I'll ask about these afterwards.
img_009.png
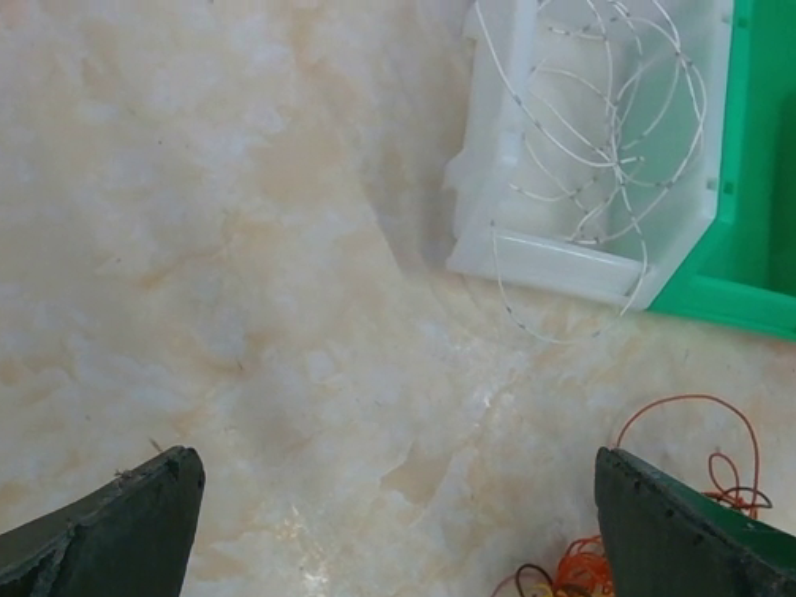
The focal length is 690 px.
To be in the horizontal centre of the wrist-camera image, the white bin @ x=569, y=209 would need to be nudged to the left.
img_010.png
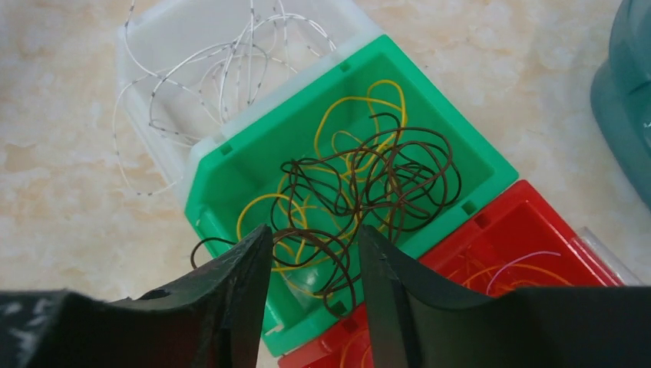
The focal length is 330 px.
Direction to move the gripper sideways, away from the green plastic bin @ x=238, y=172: right.
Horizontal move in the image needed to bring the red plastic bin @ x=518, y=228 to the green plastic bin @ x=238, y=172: left.
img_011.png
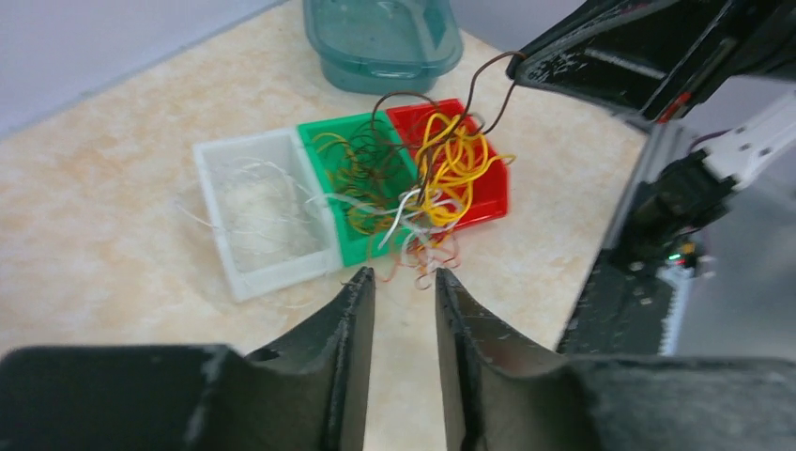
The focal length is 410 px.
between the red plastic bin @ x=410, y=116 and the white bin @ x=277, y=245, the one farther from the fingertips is the red plastic bin.
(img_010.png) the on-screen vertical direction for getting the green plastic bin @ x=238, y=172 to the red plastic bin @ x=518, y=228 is down
